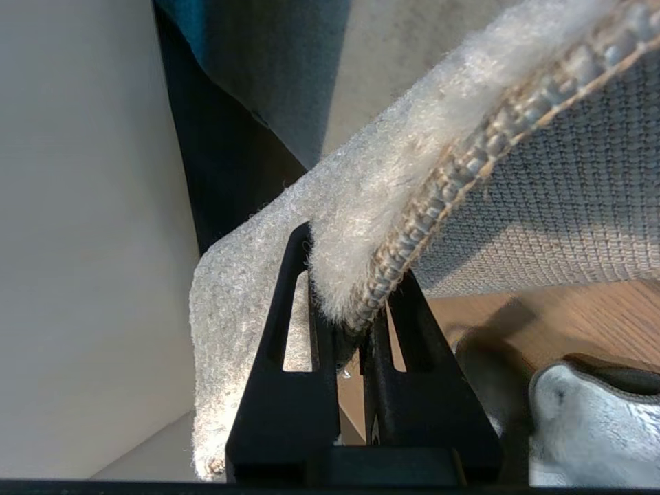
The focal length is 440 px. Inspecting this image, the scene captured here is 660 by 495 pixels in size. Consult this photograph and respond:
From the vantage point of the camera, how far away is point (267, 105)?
1.515 feet

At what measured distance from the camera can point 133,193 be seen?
0.929ft

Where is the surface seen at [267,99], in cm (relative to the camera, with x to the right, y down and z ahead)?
(-6.4, -15.2, 45.2)

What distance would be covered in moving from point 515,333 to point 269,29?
0.320 meters

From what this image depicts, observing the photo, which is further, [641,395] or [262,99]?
[262,99]

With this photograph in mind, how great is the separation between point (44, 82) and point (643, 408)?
337 millimetres

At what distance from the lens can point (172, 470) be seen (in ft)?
1.931

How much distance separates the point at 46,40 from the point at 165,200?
5.35 inches

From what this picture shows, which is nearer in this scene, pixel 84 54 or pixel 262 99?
pixel 84 54

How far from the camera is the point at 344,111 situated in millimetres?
362

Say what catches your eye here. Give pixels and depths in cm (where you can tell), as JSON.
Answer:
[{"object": "brown plank floor", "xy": [619, 317], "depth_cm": 23.7}, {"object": "cloth", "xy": [605, 426]}]

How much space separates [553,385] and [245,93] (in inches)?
15.76

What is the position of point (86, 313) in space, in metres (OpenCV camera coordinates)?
(-0.189, 0.051, 0.330)

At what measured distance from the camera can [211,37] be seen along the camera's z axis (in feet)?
1.574

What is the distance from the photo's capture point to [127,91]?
0.756 feet

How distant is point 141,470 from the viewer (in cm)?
58.0

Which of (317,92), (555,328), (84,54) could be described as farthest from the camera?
(317,92)

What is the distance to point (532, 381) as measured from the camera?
0.294 meters
